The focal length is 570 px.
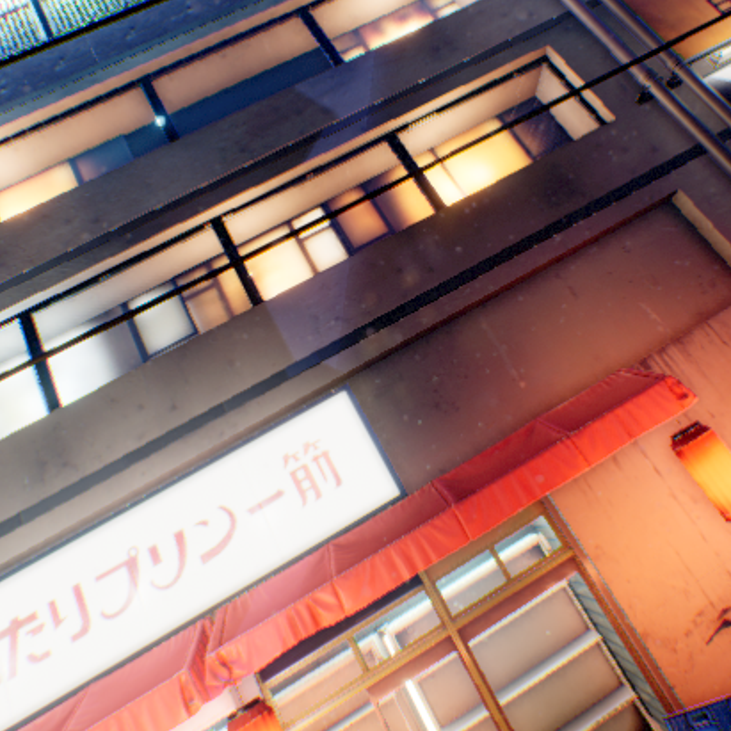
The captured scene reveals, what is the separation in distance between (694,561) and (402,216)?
5846 mm

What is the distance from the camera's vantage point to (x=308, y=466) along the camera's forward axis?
6.95 metres

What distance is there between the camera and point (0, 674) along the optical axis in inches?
263

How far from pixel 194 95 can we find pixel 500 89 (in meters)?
5.21

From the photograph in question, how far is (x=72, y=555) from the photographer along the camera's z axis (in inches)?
274

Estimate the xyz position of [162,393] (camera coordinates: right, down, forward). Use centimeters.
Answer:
(-245, 30, 714)

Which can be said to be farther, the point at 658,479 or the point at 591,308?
the point at 591,308

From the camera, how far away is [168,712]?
530 cm

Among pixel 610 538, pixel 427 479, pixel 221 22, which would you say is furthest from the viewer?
pixel 221 22

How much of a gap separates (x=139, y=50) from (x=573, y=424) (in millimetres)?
8536

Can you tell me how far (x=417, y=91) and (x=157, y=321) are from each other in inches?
202

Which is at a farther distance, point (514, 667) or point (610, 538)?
point (514, 667)

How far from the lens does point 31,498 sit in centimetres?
695

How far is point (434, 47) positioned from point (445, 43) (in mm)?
178

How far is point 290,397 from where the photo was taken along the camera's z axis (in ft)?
22.8

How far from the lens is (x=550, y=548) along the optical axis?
7.50 meters

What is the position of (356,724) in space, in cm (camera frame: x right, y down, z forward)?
(-8, 445, 769)

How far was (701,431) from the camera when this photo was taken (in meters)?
5.68

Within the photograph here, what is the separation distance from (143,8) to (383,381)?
4.73m

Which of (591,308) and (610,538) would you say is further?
(591,308)

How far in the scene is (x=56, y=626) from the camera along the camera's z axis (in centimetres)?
677

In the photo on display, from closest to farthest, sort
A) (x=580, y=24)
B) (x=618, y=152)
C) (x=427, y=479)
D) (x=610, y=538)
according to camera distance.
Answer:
(x=610, y=538)
(x=427, y=479)
(x=618, y=152)
(x=580, y=24)

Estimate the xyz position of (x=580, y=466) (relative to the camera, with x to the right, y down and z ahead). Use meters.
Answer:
(2.07, 0.94, 5.47)
